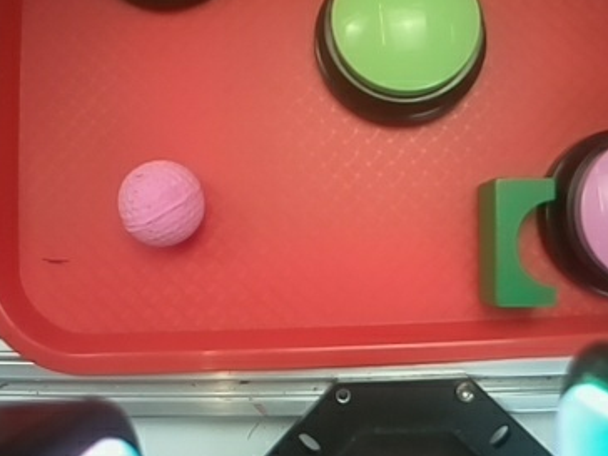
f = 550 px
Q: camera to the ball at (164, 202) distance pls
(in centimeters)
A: About 27.0 centimeters.
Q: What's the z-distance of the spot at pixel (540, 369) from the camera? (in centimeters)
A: The camera is 27.9 centimeters from the spot at pixel (540, 369).
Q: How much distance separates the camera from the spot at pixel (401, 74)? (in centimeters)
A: The spot at pixel (401, 74) sits about 26.7 centimeters away.
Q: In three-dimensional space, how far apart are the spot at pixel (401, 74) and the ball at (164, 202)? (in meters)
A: 0.130 meters or so.
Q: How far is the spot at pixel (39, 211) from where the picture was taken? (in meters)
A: 0.310 meters or so.
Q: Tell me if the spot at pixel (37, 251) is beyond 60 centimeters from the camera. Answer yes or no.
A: No.
